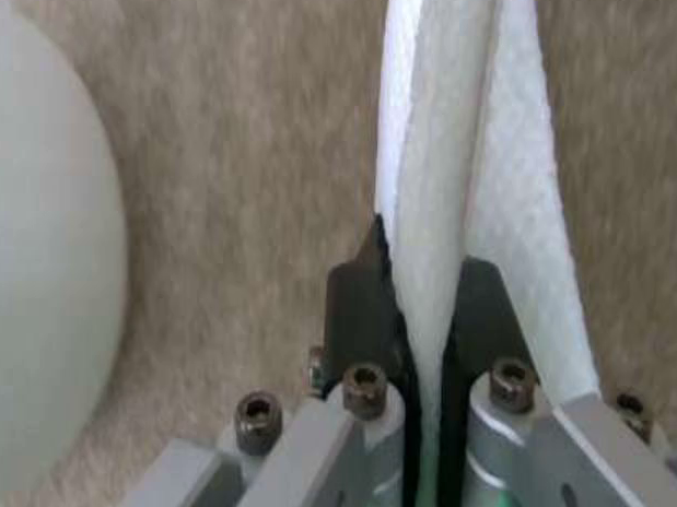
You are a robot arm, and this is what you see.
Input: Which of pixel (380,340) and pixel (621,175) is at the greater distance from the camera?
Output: pixel (621,175)
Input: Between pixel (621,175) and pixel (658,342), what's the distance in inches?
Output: about 1.6 inches
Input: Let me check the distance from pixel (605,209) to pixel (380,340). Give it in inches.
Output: about 4.0 inches
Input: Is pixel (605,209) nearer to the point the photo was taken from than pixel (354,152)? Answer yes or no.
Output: yes
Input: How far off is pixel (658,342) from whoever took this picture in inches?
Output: about 6.1 inches
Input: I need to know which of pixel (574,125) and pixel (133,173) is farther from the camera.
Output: pixel (133,173)
